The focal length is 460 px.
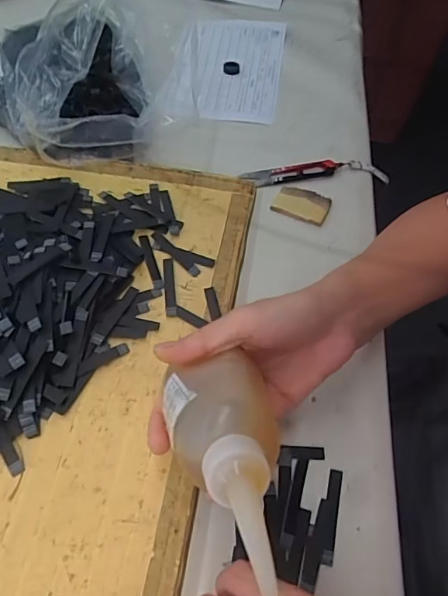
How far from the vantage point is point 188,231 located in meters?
0.436

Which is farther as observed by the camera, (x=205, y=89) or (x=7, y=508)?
(x=205, y=89)

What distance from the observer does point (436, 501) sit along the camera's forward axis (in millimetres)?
368

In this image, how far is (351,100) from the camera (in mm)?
607

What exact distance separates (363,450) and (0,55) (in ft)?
1.788

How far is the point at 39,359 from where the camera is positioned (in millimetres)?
333

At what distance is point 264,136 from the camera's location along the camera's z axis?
0.549 m

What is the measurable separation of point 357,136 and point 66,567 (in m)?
0.514

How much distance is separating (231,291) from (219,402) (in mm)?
180

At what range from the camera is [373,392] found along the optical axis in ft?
1.179

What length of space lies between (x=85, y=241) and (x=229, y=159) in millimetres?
208

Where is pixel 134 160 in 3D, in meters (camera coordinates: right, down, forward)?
(-0.092, -0.142, 0.476)

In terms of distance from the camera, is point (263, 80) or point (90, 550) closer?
point (90, 550)

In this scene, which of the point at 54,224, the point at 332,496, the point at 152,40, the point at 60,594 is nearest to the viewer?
the point at 60,594

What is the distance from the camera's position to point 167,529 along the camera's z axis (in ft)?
0.983

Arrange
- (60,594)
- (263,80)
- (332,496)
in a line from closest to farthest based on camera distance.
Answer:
(60,594) < (332,496) < (263,80)

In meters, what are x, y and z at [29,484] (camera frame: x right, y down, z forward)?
(-0.132, 0.127, 0.313)

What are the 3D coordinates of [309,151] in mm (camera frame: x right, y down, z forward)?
(98, -169, 532)

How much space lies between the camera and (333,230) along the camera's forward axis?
469 millimetres

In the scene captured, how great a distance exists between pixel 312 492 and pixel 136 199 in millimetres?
305

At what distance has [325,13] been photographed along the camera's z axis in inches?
27.22

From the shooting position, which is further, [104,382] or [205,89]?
[205,89]

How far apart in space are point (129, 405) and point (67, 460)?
0.184 ft
